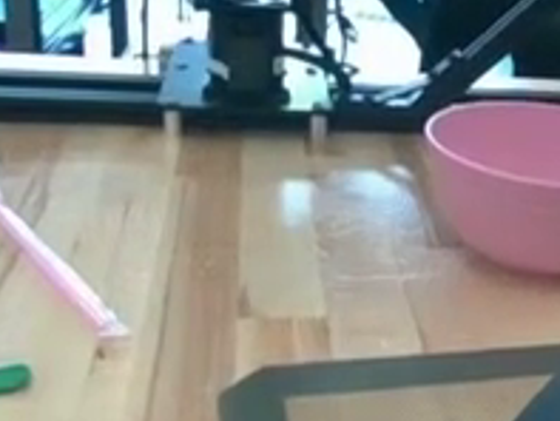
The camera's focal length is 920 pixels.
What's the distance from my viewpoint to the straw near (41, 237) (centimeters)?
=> Around 58.4 centimeters.
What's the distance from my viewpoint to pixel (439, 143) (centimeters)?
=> Around 57.1 centimeters.
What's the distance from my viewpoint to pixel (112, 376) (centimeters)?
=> Around 44.4 centimeters.
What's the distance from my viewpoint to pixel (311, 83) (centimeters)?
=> Around 78.2 centimeters.
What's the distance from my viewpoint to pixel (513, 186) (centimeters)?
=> Around 48.3 centimeters.
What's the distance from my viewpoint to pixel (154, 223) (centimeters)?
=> Around 60.3 centimeters.
